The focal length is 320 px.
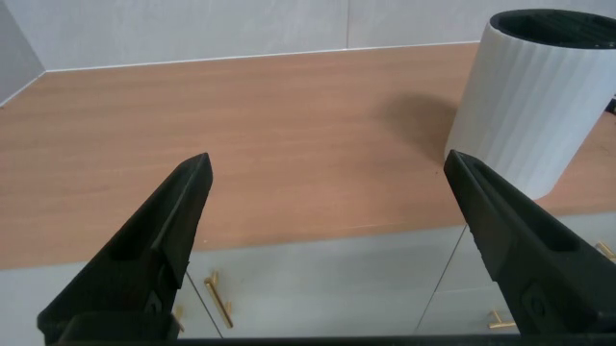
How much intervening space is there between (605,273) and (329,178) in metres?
0.394

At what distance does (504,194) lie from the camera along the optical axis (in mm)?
99

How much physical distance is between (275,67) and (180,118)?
28.5 cm

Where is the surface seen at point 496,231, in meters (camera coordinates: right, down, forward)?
(0.058, 0.017, 0.095)

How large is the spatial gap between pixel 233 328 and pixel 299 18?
0.712 m

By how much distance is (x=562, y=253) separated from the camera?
0.076 m

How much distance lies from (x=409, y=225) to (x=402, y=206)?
3.2 centimetres

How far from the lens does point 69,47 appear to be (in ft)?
2.450

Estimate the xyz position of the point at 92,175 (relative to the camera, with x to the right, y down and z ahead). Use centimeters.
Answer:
(-33.0, -0.3, 47.5)

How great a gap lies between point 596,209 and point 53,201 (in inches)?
29.93

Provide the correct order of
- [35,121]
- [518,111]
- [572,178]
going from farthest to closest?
[35,121], [572,178], [518,111]

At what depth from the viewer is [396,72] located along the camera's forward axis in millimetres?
735

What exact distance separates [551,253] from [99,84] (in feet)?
2.861

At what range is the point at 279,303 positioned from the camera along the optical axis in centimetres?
52.1

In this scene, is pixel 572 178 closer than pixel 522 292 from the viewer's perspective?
No

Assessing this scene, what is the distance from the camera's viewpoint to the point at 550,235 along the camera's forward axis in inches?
3.31

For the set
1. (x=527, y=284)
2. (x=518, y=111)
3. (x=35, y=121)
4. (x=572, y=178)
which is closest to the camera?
(x=527, y=284)

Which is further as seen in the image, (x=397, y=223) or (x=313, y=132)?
(x=313, y=132)

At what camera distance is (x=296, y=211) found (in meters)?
0.414

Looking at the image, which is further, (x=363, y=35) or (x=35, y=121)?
(x=363, y=35)

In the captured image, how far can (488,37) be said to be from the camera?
0.355 m

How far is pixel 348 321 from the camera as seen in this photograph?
0.629 metres

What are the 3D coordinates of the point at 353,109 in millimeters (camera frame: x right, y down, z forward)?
(92, -134, 608)
